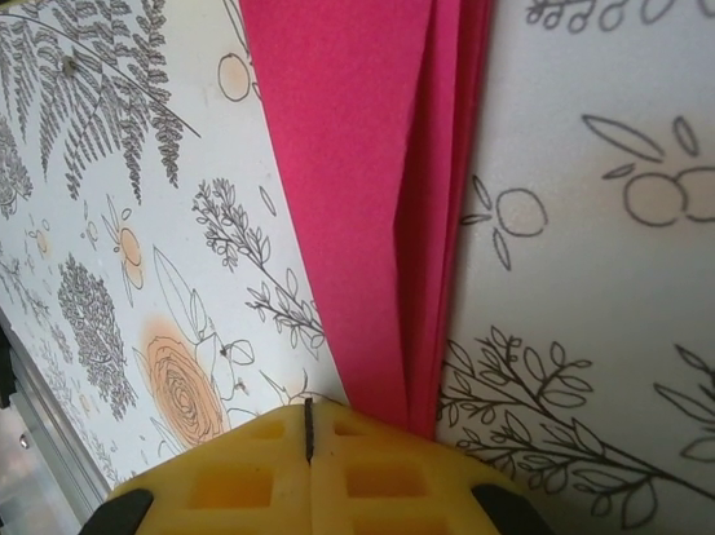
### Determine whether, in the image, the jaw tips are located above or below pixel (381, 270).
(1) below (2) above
1

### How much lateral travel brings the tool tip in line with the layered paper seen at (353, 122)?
right 0.5cm

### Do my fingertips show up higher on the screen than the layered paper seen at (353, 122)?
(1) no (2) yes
1

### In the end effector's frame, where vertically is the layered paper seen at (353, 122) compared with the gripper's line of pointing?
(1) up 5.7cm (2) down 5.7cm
1

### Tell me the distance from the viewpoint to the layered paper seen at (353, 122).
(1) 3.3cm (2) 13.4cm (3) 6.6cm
3

